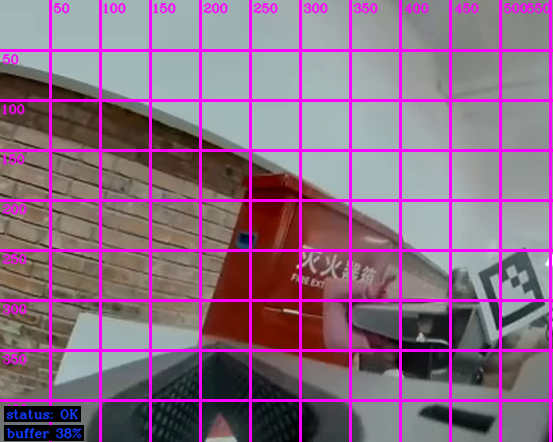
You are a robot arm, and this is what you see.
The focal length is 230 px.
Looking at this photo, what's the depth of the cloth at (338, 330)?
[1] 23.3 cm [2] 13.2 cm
1

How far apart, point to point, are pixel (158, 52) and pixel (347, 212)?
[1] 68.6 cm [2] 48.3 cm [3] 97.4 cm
1

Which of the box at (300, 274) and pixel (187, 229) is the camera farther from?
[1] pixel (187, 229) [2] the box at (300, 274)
1

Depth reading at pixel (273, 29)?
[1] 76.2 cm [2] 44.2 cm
1

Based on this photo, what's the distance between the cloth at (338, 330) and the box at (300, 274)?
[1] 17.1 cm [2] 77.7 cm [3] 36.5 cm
1

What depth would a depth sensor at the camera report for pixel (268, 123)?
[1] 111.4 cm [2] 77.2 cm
2

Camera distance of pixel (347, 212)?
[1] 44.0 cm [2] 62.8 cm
1

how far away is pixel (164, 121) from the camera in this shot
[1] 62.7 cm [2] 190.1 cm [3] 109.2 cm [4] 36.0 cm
1

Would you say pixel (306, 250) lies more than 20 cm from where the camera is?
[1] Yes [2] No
1

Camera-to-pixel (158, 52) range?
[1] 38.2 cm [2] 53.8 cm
2

